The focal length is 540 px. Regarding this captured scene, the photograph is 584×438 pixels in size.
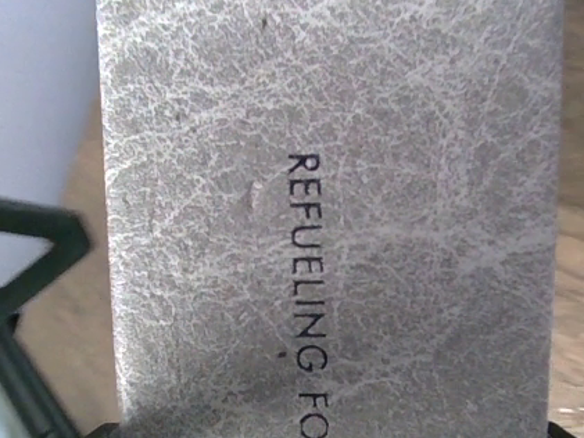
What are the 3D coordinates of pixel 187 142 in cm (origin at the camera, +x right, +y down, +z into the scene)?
(-1.5, -1.1, 7.9)

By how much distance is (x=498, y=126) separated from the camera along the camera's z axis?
0.073 meters

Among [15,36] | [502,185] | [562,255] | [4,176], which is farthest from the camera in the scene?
[4,176]

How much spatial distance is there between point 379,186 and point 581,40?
0.219 meters

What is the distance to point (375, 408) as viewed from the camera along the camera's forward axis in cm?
7.7

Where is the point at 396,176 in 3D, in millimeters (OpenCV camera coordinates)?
(15, -6, 75)

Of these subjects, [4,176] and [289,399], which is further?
[4,176]

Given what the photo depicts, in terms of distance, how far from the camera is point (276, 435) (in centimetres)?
7.9

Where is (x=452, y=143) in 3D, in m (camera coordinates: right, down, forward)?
(0.022, -0.010, 0.074)

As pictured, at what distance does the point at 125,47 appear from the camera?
0.259 feet

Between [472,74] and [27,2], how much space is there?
1.844 feet

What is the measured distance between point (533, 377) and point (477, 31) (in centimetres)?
4.9

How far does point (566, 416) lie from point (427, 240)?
0.636ft

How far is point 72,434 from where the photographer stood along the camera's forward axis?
48.2cm

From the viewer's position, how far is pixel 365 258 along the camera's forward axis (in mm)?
76

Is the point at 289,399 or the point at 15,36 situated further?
the point at 15,36

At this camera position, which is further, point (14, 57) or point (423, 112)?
point (14, 57)

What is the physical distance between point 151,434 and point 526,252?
61 mm

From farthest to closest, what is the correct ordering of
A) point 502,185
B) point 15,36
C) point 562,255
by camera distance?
point 15,36 → point 562,255 → point 502,185

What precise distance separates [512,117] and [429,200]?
0.052 feet

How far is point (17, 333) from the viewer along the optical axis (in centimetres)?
58.3

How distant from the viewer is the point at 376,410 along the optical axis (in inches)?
3.02

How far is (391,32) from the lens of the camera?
0.244ft
